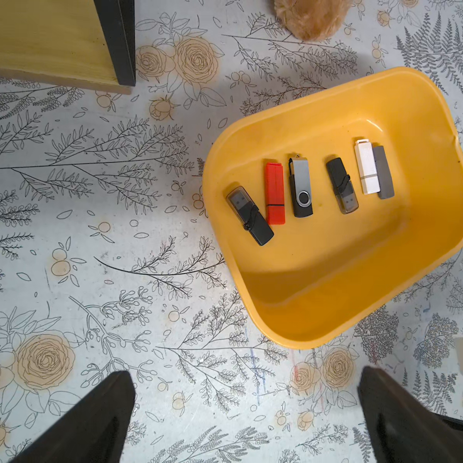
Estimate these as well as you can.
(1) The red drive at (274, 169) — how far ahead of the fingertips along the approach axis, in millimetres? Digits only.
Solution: 184
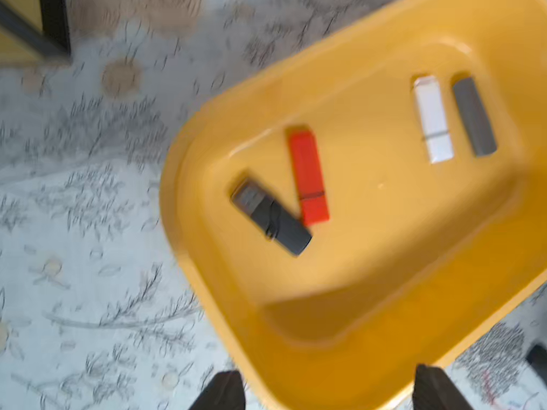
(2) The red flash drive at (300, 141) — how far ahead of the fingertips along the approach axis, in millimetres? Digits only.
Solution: 150
